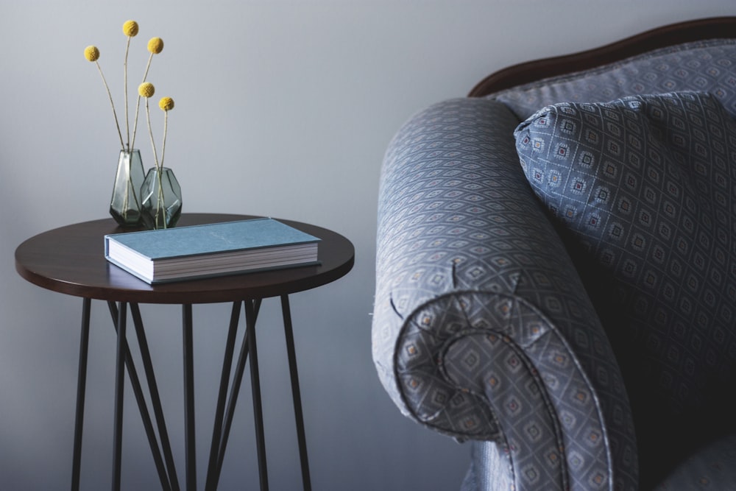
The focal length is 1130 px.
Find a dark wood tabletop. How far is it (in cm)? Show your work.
Location: (110, 281)
Edges: (15, 263), (348, 269)
Apparent span = √((348 - 15)² + (269 - 263)²) = 333 px
Actual span ≈ 40.3 cm
Distance from the camera = focal length · actual span / apparent span = 1130 · 40.3 / 333 = 136.8 cm
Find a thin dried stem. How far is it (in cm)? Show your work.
Location: (126, 89)
Edges: (129, 36), (129, 151)
Apparent span = 151 - 36 = 115 px
Actual span ≈ 15.5 cm
Distance from the camera = focal length · actual span / apparent span = 1130 · 15.5 / 115 = 152.3 cm
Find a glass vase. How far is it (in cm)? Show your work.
Location: (127, 189)
Edges: (124, 226), (131, 150)
Apparent span = √((131 - 124)² + (226 - 150)²) = 76 px
Actual span ≈ 10.3 cm
Distance from the camera = focal length · actual span / apparent span = 1130 · 10.3 / 76 = 153.1 cm
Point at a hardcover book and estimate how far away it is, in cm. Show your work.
Location: (210, 250)
Edges: (104, 256), (316, 244)
Apparent span = √((316 - 104)² + (256 - 244)²) = 212 px
Actual span ≈ 25.7 cm
Distance from the camera = focal length · actual span / apparent span = 1130 · 25.7 / 212 = 137.0 cm
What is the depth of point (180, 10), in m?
1.747
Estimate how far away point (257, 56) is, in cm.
178.4
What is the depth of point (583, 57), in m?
1.800
